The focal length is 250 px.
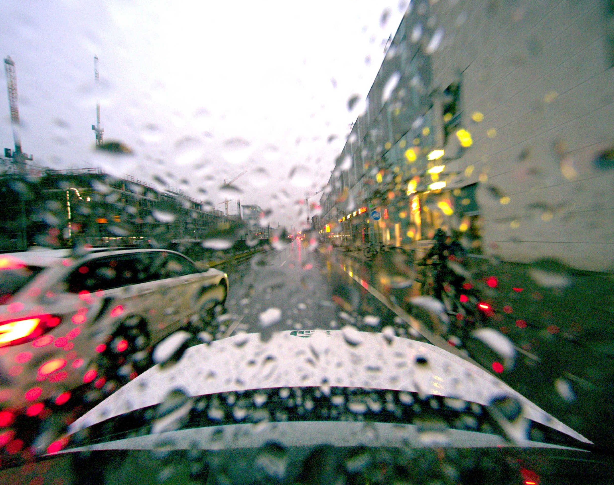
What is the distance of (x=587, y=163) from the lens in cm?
700

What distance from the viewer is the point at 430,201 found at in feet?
53.4

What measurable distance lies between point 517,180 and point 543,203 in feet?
4.45

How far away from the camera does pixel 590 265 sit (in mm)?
7132

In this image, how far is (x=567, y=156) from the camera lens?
7513 millimetres

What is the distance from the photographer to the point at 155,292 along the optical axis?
3286 millimetres

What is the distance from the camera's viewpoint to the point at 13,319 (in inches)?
71.1

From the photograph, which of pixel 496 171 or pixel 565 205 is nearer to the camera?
pixel 565 205

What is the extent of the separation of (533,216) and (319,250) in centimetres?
3459

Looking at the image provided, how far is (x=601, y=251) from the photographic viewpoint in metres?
6.86

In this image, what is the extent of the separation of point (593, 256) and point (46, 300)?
37.8ft

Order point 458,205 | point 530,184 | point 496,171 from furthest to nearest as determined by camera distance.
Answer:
point 458,205, point 496,171, point 530,184

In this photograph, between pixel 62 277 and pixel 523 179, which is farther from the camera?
pixel 523 179

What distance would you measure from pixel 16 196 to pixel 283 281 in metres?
60.3

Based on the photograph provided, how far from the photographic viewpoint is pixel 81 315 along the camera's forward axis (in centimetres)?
224

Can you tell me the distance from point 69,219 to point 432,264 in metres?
68.3

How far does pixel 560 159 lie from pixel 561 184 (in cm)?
80

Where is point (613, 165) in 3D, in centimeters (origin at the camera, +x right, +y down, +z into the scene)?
(806, -201, 644)

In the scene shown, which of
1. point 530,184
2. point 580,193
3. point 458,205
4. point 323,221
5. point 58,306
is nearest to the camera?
point 58,306

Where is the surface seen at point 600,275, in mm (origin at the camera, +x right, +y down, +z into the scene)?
(8009, 881, 6749)

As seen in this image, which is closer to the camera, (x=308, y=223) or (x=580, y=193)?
(x=580, y=193)

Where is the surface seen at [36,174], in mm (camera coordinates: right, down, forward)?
(-44296, -10967, 40049)

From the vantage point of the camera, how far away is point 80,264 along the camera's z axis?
2485 millimetres
